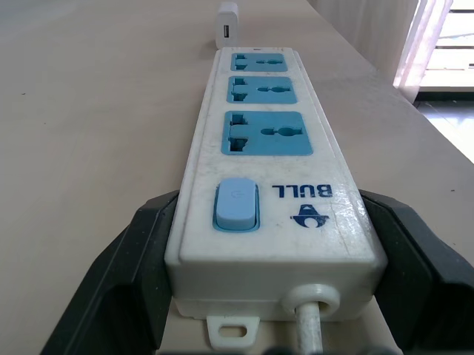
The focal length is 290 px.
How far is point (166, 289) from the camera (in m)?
0.08
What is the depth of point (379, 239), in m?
0.08
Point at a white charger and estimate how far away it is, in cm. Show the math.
Position in the image: (227, 20)
Edge pixels: (216, 25), (238, 25)
Size in pixels = 238 - 216 = 22 px
Physical size ≈ 2.0 cm
Depth = focal length · physical size / size in pixels = 290 · 2.0 / 22 = 26.4 cm
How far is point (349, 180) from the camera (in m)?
0.09
